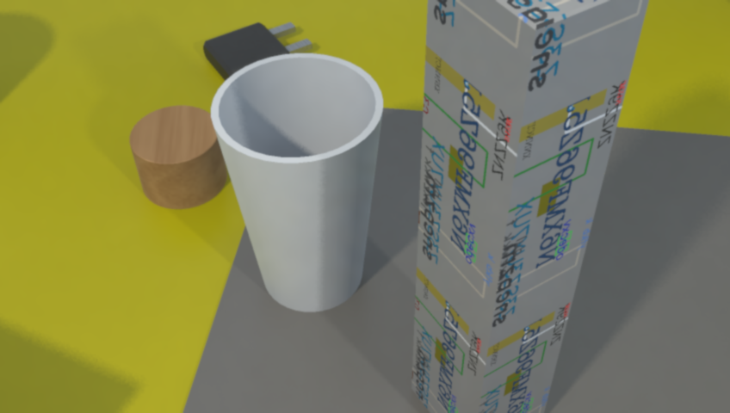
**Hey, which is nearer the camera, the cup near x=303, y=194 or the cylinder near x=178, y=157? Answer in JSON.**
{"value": "cup"}

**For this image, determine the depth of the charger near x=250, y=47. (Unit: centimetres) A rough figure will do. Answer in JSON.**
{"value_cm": 53}

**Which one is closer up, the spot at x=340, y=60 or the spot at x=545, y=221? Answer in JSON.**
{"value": "spot at x=545, y=221"}

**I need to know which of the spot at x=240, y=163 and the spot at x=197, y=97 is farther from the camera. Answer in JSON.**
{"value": "spot at x=197, y=97"}

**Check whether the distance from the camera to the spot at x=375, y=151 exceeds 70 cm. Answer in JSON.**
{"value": false}

